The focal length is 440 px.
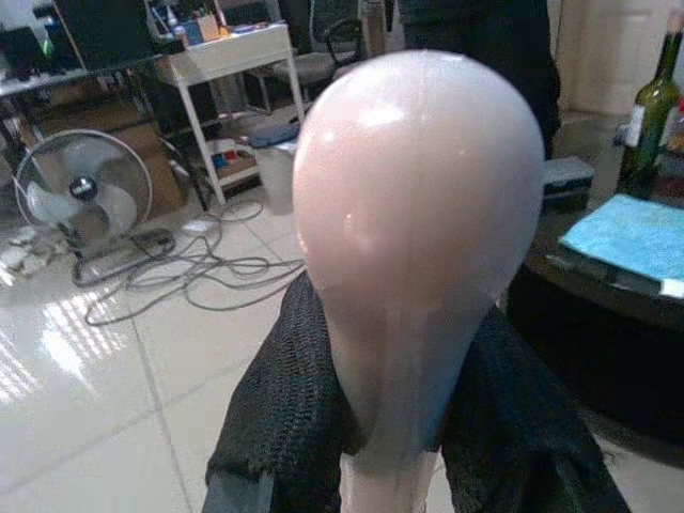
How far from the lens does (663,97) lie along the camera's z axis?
0.772 metres

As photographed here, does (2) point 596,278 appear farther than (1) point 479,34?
No

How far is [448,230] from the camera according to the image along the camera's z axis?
0.179ft

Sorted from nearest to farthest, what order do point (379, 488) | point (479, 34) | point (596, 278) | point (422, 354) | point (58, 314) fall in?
1. point (422, 354)
2. point (379, 488)
3. point (596, 278)
4. point (479, 34)
5. point (58, 314)

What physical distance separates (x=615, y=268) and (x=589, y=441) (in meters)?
0.714

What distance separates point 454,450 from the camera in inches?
2.96

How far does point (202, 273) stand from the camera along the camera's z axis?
4.982 feet

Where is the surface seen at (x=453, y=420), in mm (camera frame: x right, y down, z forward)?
(18, 27, 74)

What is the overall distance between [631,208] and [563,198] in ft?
0.371

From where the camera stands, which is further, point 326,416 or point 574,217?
point 574,217

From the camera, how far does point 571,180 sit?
2.764 ft

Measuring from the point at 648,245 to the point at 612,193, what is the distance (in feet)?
0.576

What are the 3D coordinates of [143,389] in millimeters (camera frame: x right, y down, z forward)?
(-522, 335, 1126)

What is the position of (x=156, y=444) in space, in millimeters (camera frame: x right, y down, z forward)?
(-430, 418, 991)

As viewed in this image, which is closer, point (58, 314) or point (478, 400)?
point (478, 400)

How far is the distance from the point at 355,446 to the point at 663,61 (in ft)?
3.137

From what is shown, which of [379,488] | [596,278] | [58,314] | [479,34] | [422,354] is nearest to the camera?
[422,354]

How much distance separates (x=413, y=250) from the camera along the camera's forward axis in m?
0.056

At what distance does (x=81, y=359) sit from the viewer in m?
1.251

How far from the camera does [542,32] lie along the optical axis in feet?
3.295

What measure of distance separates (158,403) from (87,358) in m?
0.333

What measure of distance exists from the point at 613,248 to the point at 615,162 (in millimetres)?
321

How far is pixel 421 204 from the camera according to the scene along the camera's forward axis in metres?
0.054
